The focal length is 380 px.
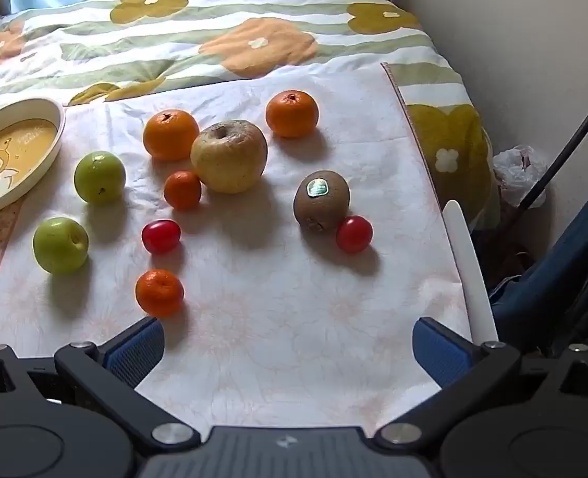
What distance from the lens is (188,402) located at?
0.261 meters

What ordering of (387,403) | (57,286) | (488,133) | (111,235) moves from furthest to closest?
(488,133)
(111,235)
(57,286)
(387,403)

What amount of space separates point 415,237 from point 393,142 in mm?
127

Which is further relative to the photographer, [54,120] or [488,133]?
[488,133]

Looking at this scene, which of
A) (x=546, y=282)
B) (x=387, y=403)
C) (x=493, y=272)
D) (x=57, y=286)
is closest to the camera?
(x=387, y=403)

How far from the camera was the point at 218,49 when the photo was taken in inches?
33.57

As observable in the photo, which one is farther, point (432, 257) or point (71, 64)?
point (71, 64)

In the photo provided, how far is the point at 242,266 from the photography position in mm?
329

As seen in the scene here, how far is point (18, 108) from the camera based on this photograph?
0.418m

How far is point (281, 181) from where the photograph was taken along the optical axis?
38.4 centimetres

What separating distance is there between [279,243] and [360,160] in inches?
5.26

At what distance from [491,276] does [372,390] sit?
0.692 meters

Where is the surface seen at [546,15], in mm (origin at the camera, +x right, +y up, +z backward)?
(557, 482, -610)

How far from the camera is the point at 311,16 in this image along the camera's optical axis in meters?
0.965

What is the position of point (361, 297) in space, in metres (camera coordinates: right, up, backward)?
(0.055, -0.048, -0.314)

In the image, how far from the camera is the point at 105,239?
13.32 inches

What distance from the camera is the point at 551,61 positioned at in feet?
2.123

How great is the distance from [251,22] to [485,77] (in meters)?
0.655

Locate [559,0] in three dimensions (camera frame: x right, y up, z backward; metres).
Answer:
(0.563, 0.492, -0.553)

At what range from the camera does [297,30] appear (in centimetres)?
89.6

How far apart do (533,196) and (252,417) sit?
60.7cm

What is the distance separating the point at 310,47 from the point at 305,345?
0.789 meters

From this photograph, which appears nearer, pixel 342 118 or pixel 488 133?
pixel 342 118
